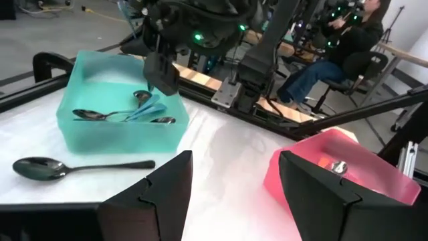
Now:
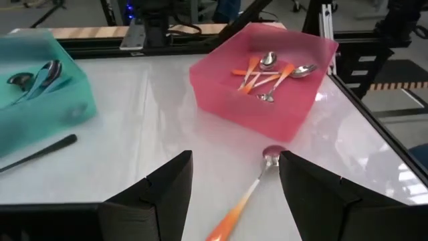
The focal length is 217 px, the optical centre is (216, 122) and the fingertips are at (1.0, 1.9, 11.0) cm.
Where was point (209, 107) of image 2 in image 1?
[271, 187]
